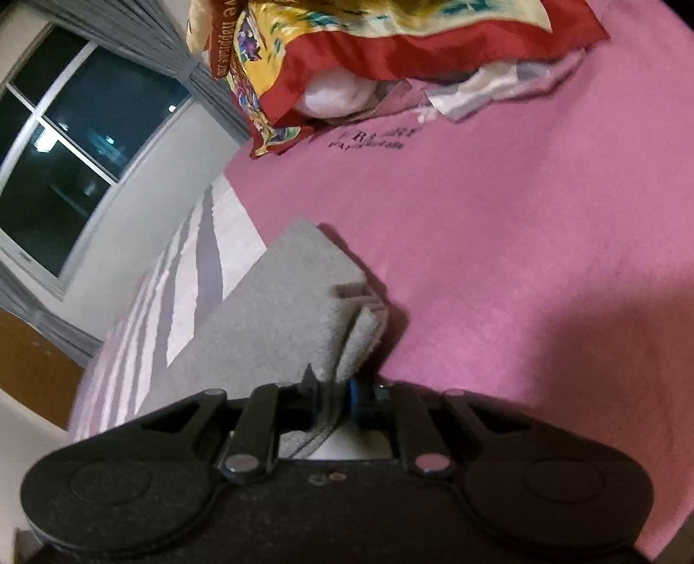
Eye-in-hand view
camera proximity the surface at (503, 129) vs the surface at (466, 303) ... The surface at (466, 303).
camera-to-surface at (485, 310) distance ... 5 inches.
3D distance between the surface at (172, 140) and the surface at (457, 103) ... 76 inches.
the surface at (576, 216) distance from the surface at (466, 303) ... 3 inches.
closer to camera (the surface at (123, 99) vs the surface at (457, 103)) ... The surface at (457, 103).
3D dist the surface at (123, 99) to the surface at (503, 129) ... 86 inches.
